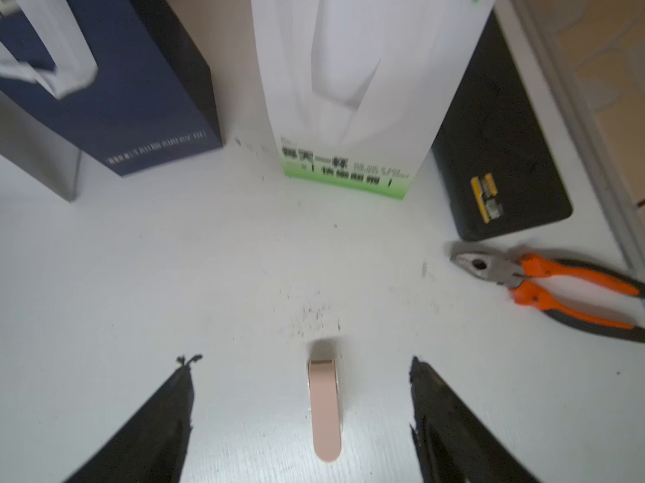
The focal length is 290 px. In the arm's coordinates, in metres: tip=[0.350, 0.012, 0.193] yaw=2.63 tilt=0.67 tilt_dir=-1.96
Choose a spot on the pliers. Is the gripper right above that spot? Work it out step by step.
Pliers: at (488, 265)
Going straight down, the gripper lands at: (317, 316)
Error right in the picture ≈ 0.150 m
Error up in the picture ≈ 0.045 m
Picture right, in the arm's axes = (cos(yaw), sin(yaw)) = (cos(2.63), sin(2.63)) = (-0.872, 0.490)
Picture up, in the arm's axes = (-sin(yaw), cos(yaw)) = (-0.490, -0.872)
Move = error right * picture right + error up * picture up = 0.150 * (-0.872, 0.490) + 0.045 * (-0.490, -0.872) = (-0.153, 0.034) m
Goal = tip + move = (0.350, 0.012) + (-0.153, 0.034) = (0.197, 0.046) m
Length of the move = sqrt((-0.153)^2 + 0.034^2) = 0.157 m
Lined up (within 0.02 m)? 0.157 >= 0.02, so no
